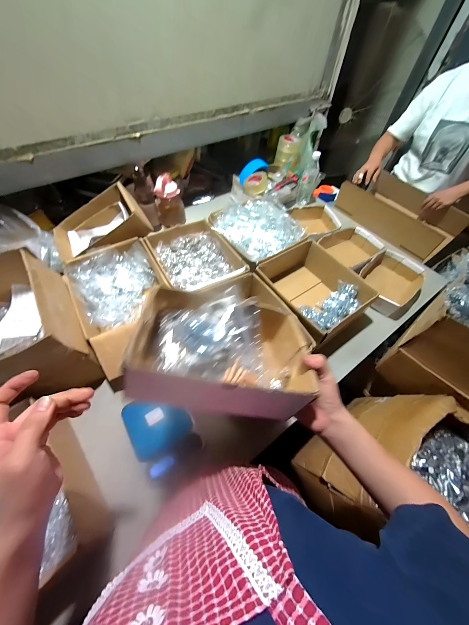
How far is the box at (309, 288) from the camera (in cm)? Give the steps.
Endpoints: (287, 248), (350, 323)
Real size: about 33.1 cm
Apparent size = sqrt((350 - 287)^2 + (323 - 248)^2) = 98 px
Focal length: about 220 px
Depth = focal length * real size / apparent size = 220 * 33.1 / 98 = 74.3 cm
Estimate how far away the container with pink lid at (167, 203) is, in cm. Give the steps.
Endpoints: (163, 173), (174, 226)
Real size: about 22.7 cm
Apparent size = sqrt((174 - 163)^2 + (226 - 173)^2) = 54 px
Depth = focal length * real size / apparent size = 220 * 22.7 / 54 = 92.5 cm
